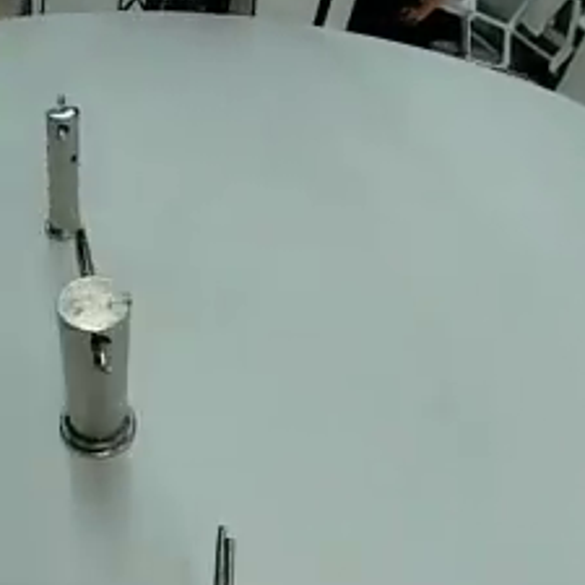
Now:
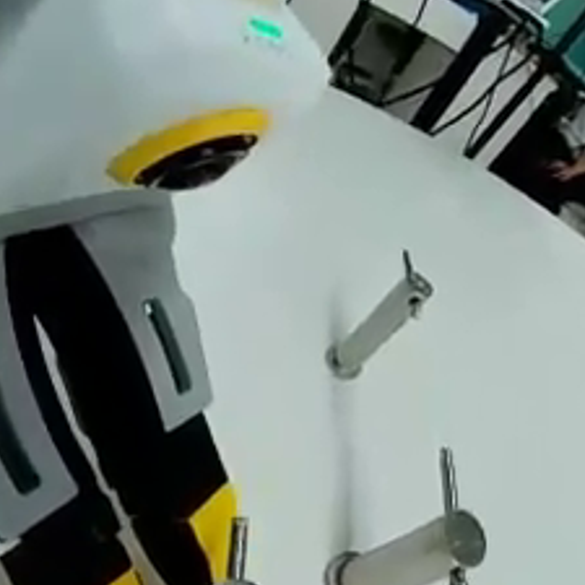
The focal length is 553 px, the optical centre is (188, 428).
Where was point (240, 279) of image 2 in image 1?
out of view
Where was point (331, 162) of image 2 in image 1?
[64, 73]
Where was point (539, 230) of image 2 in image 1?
[338, 49]
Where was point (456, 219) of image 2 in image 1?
[219, 68]
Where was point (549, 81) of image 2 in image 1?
out of view
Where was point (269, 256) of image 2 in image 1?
out of view
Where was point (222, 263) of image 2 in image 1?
out of view
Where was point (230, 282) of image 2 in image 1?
out of view
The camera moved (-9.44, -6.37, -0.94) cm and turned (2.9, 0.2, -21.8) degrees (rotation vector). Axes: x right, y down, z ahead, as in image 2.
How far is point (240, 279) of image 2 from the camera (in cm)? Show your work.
In image 1: out of view, so can't triangulate
Depth by eye: about 25.9 cm
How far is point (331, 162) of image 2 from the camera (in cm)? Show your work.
In image 1: (64, 73)
Lens distortion: too large to triangulate
Depth by eye: about 35.2 cm
